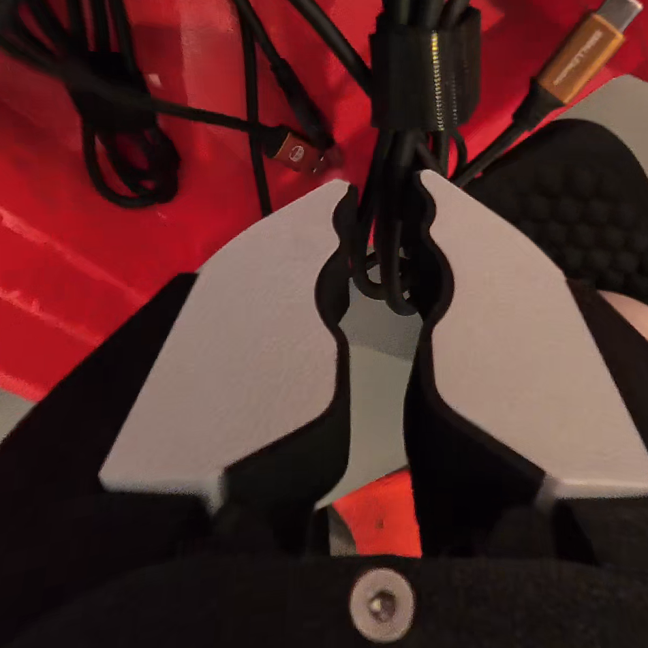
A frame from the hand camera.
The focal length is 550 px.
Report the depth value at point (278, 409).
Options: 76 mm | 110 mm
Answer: 76 mm
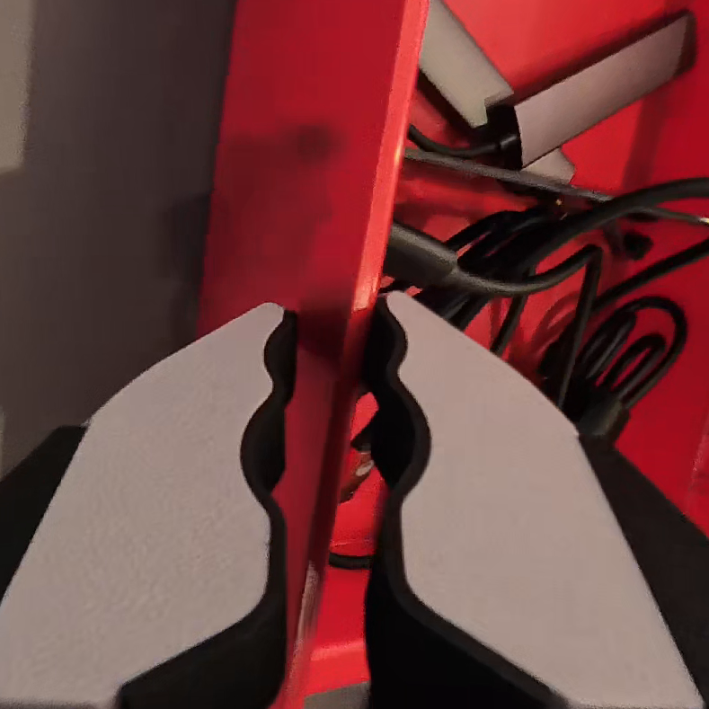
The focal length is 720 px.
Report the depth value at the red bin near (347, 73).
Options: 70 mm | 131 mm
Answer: 131 mm
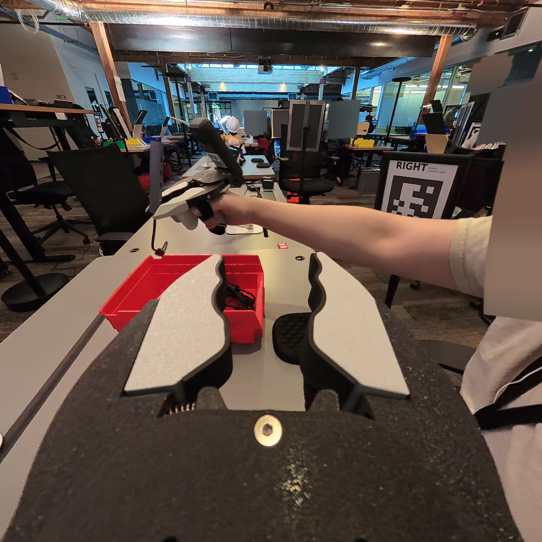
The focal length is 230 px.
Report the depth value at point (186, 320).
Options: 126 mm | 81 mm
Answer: 81 mm
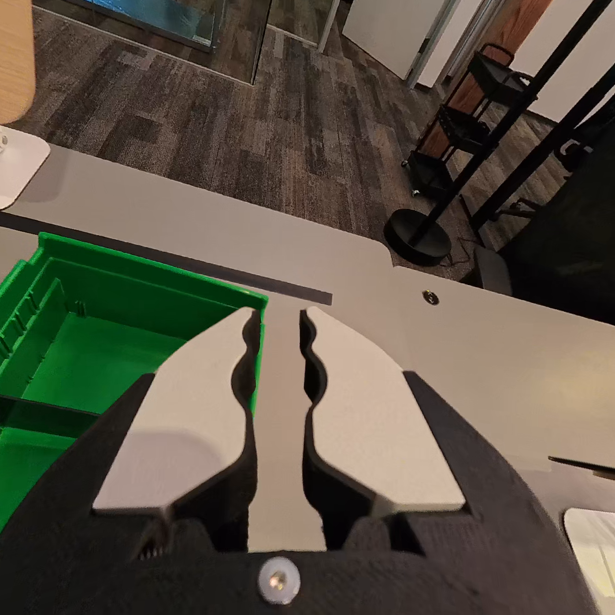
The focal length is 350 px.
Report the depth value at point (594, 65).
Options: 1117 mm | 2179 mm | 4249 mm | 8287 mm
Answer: 4249 mm
